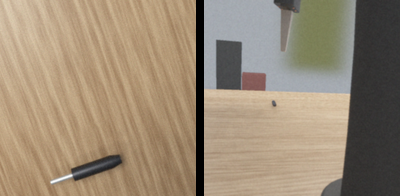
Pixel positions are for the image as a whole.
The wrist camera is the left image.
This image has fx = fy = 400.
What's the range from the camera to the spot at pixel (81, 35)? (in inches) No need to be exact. 12 in
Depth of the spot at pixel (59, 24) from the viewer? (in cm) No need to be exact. 29 cm
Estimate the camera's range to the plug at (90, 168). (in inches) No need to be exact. 12 in
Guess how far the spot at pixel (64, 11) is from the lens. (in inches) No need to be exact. 11 in
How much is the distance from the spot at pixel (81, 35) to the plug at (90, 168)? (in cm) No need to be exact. 10 cm
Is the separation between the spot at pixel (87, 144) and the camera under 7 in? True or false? false
